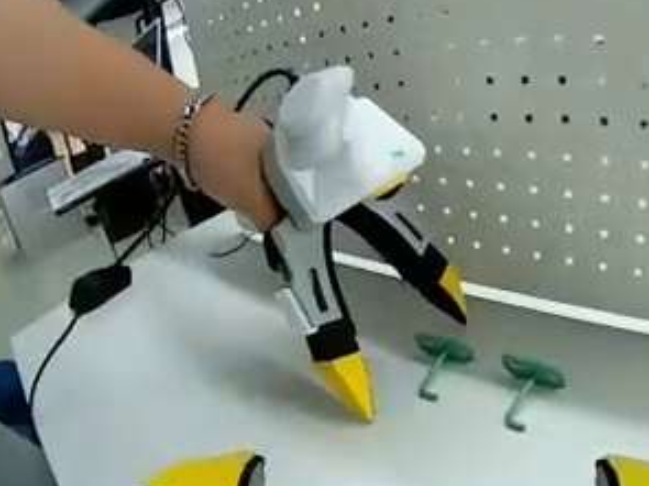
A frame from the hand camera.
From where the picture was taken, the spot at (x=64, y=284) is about 114.3 inches away.
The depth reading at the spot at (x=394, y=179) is 9.7 inches.
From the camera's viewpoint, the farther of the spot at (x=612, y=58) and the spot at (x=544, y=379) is the spot at (x=544, y=379).
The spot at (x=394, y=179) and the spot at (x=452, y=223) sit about 5.3 inches from each other.
